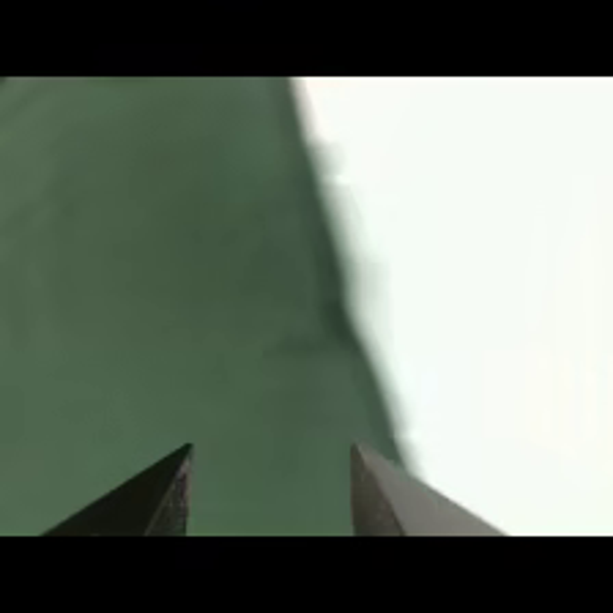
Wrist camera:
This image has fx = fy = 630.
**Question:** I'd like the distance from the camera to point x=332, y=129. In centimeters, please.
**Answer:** 26.6 cm

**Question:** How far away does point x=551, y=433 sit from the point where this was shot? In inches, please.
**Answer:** 9.7 in

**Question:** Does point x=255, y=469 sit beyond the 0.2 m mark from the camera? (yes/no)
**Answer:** yes

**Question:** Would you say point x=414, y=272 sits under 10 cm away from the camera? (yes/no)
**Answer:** no

